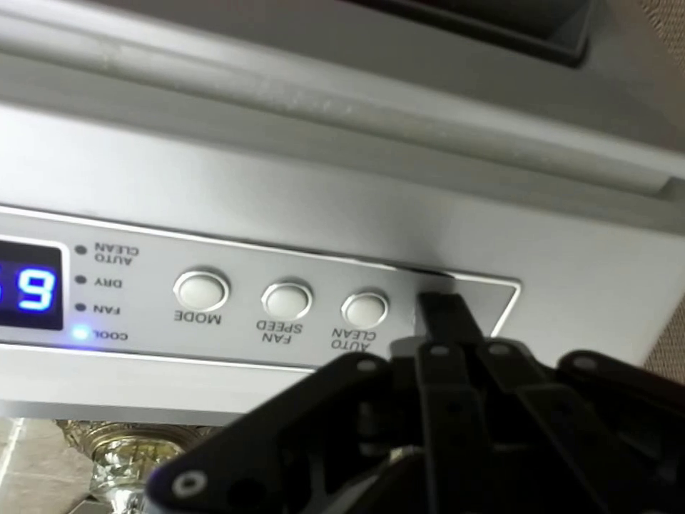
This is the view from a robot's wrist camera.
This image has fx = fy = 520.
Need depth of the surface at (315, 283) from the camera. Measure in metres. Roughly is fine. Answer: 0.16 metres
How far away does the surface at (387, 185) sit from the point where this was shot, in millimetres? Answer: 145 millimetres
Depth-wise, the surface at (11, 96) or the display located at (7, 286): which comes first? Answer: the surface at (11, 96)
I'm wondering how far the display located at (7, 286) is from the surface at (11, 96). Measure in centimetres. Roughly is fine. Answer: 5 centimetres
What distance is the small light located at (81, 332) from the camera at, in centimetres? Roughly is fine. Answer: 16 centimetres
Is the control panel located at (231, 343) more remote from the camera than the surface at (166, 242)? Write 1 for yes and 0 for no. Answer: 1
